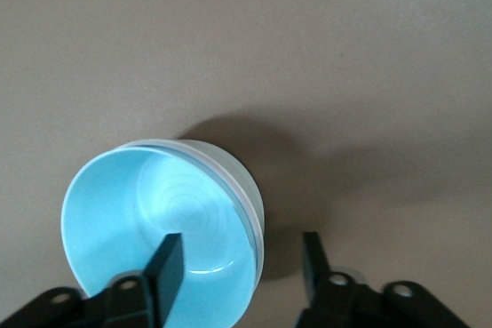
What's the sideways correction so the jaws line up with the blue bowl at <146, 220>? left: 6.6 cm
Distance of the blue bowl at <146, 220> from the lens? about 22.5 cm
